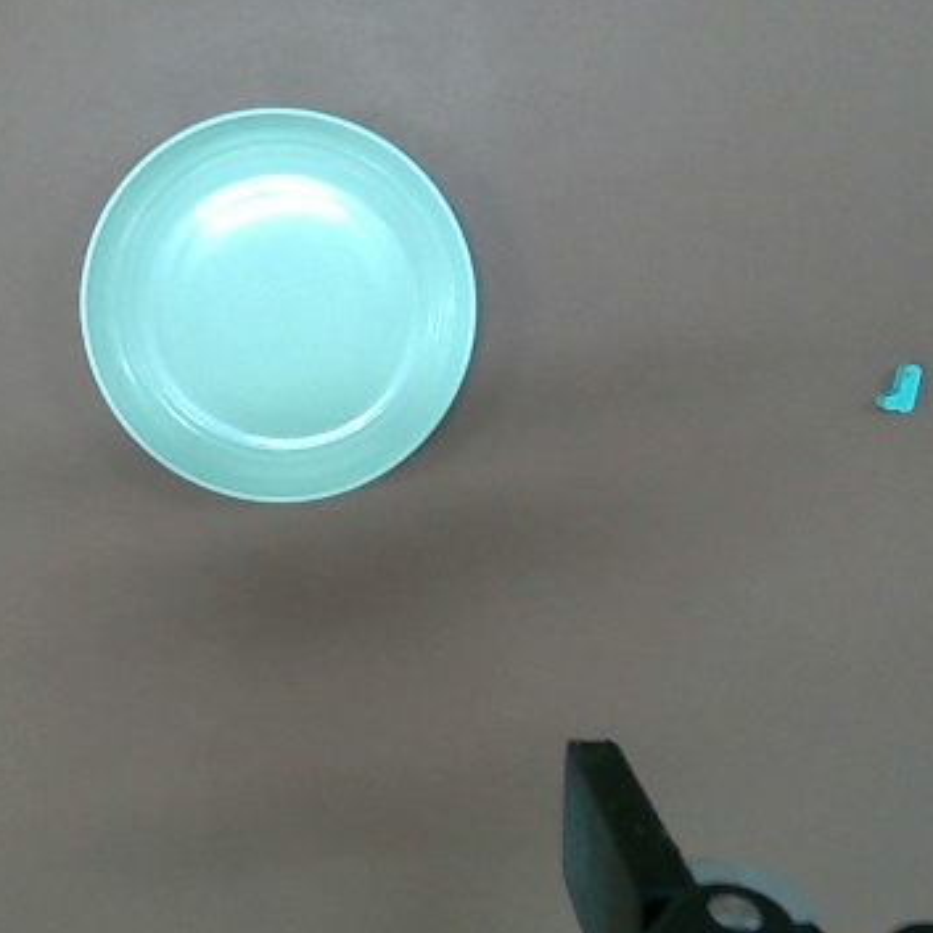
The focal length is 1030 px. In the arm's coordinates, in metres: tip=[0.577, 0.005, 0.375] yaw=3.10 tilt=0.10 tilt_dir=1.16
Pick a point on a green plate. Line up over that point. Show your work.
Green plate: at (276, 302)
Going straight down, the gripper lands at: (336, 365)
Error right in the image ≈ -0.030 m
Error up in the image ≈ 0.034 m
Image right, in the arm's axes = (cos(yaw), sin(yaw)) = (cos(3.10), sin(3.10)) = (-0.999, 0.042)
Image up, in the arm's axes = (-sin(yaw), cos(yaw)) = (-0.042, -0.999)
Move = error right · image right + error up · image up = -0.030 · (-0.999, 0.042) + 0.034 · (-0.042, -0.999) = (0.029, -0.035) m
Target = tip + move = (0.577, 0.005) + (0.029, -0.035) = (0.606, -0.030) m
Length of the move = √(0.029² + (-0.035)²) = 0.045 m
Lined up already (within 0.02 m)? 0.045 ≥ 0.02, so no
